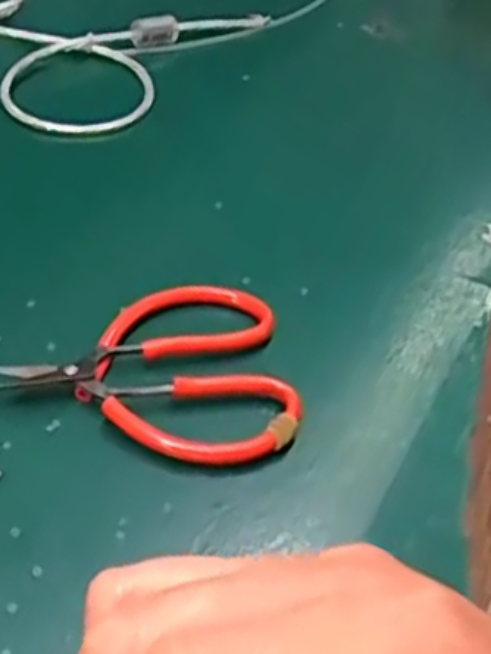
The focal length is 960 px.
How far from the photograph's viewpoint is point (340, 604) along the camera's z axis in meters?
0.168

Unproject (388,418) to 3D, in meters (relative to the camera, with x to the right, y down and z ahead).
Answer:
(0.054, 0.034, 0.377)

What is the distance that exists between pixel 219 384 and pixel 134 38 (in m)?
0.260

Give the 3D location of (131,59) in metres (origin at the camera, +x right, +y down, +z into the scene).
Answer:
(-0.064, -0.151, 0.529)

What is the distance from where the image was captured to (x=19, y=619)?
307 mm

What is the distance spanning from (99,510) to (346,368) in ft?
0.389

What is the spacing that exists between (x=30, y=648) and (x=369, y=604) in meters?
0.169

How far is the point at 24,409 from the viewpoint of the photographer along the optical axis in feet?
1.192

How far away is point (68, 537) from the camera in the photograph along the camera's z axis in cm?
32.8

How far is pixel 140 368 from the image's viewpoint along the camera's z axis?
1.241ft

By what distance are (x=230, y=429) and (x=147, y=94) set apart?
8.67 inches

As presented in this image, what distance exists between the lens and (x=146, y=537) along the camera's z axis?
333mm

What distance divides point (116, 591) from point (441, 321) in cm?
25.2

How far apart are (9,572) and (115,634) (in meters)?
0.157

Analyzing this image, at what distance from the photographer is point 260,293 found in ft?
1.379

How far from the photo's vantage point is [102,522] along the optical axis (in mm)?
334

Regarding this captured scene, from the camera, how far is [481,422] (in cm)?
38.3

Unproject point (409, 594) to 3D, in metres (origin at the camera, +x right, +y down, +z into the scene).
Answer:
(0.027, 0.044, 0.167)
